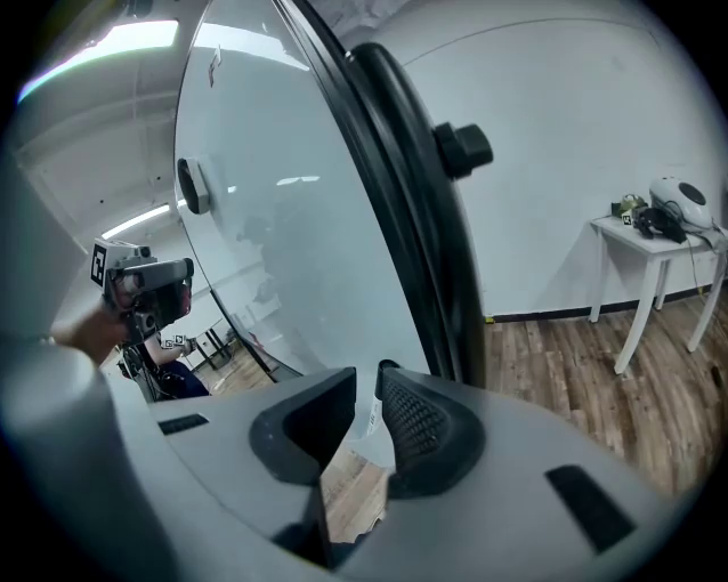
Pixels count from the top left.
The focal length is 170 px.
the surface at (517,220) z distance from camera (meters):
0.871
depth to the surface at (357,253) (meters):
0.108
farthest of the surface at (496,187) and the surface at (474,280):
surface at (496,187)
